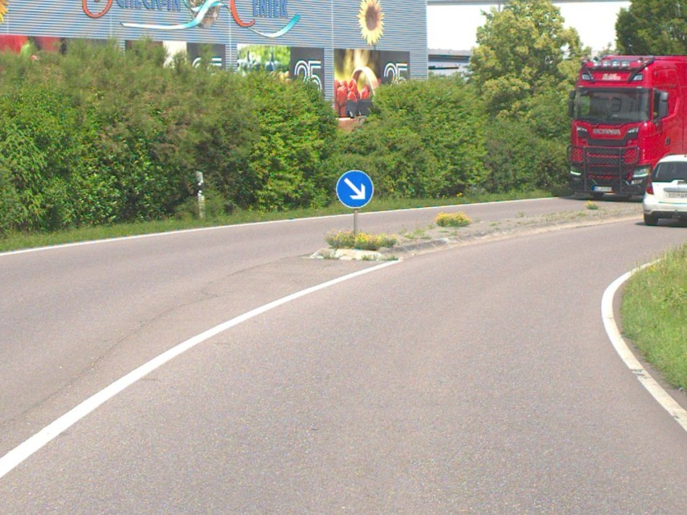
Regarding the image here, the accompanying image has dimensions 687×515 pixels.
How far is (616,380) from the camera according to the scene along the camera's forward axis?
16846 mm

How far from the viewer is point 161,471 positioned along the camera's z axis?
11.0m

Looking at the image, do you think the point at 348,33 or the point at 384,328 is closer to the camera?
the point at 384,328

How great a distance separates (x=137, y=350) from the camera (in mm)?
17969

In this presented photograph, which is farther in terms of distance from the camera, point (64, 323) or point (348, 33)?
point (348, 33)

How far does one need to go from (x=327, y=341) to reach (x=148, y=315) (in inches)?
121

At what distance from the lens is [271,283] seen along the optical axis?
90.7ft

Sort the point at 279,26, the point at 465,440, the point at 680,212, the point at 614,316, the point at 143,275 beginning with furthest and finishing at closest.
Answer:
the point at 279,26
the point at 680,212
the point at 143,275
the point at 614,316
the point at 465,440

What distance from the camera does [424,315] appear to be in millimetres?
23307

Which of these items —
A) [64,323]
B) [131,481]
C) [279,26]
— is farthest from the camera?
[279,26]

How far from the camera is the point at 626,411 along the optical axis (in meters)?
14.7

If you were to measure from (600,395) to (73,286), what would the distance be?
11.2 m

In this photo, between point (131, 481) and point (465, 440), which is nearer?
point (131, 481)

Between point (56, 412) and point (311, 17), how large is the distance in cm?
5955

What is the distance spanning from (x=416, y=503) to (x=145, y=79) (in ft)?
104

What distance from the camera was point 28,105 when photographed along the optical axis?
3828cm

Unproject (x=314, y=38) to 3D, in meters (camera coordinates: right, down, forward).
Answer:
(-0.96, -7.17, 72.78)

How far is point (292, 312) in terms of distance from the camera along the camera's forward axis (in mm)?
23195

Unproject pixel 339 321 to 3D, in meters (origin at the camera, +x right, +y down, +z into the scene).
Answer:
(-0.04, 0.63, 21.97)

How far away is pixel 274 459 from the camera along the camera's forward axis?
11730mm

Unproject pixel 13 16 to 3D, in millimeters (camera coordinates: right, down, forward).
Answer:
(-8912, -6462, 59398)

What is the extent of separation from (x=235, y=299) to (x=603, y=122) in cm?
3729

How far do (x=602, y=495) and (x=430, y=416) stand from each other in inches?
135
